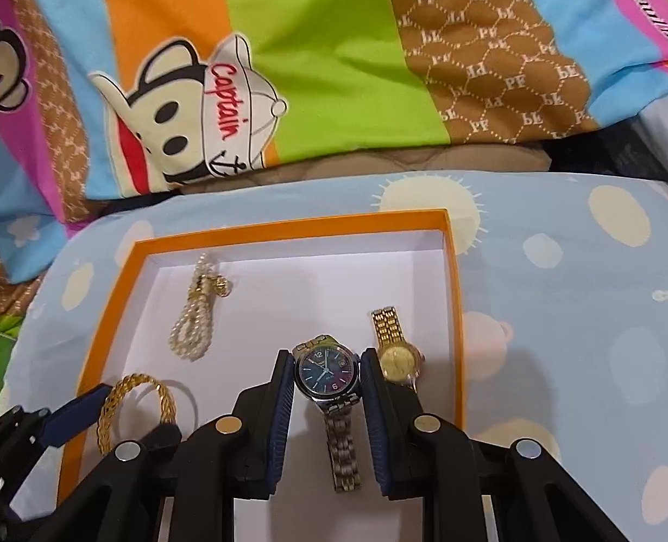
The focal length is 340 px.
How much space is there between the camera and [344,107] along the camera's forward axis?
280 millimetres

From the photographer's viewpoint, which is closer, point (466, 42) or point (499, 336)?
point (499, 336)

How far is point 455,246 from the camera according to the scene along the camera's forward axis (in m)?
0.179

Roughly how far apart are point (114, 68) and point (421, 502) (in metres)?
0.424

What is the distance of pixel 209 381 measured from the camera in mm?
170

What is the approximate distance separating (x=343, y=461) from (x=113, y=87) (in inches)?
14.65

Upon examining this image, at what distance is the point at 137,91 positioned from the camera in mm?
261

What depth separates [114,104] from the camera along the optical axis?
0.857ft

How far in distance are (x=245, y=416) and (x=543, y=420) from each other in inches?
4.95

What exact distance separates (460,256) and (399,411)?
4.55 inches

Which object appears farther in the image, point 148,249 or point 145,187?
point 145,187

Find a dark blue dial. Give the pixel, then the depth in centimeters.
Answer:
(326,372), 11.2 centimeters

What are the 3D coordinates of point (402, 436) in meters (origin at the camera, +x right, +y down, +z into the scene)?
(0.016, 0.039, 0.072)

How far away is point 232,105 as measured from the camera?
0.950ft

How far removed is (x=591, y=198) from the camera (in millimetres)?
172

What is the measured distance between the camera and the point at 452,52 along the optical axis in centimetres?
22.7

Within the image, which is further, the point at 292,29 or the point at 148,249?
the point at 292,29

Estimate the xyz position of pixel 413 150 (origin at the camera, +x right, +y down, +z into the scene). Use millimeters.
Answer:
(69, -105, 276)

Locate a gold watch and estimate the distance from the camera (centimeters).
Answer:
[394,348], 15.2 centimeters
